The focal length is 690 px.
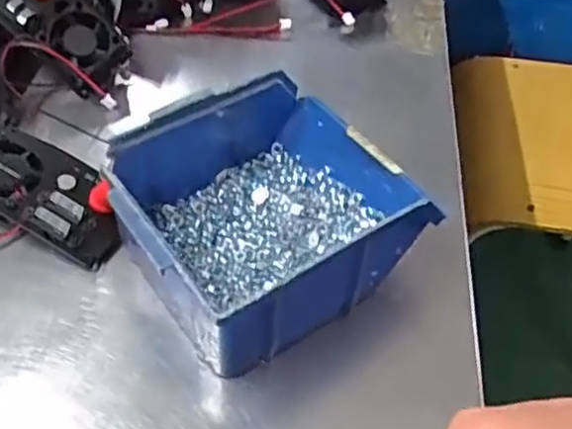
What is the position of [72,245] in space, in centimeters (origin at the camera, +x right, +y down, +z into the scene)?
(-11.3, 1.7, 36.0)

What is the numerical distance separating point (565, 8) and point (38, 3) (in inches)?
49.36

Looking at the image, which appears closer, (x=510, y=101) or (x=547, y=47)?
(x=510, y=101)

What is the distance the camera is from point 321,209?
0.386 meters

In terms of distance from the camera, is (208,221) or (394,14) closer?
(208,221)

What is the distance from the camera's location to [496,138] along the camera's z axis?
102.8cm

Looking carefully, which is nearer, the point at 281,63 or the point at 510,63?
the point at 281,63

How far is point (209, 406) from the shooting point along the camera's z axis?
32.0 cm

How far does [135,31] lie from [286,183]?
0.196 metres

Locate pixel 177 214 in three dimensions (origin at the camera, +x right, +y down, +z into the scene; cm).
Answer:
(-6.1, 0.0, 38.3)

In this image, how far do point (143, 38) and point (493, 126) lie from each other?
2.246 ft

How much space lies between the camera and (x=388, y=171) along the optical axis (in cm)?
36.9

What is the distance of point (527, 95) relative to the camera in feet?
3.674

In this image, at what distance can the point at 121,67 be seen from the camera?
483 mm

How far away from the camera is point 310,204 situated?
0.391 meters

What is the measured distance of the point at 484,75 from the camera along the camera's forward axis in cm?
110.2

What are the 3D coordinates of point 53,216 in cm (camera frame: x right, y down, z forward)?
(-12.2, 0.1, 35.6)

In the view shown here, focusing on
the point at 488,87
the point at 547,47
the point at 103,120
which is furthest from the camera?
the point at 547,47

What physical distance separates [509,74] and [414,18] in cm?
61.7

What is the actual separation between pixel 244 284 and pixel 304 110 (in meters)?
0.115

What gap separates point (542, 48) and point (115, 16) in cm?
116.9

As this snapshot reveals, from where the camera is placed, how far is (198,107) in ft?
1.177

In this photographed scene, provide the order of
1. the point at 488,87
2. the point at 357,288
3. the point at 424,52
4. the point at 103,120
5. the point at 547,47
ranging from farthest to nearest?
the point at 547,47 → the point at 488,87 → the point at 424,52 → the point at 103,120 → the point at 357,288
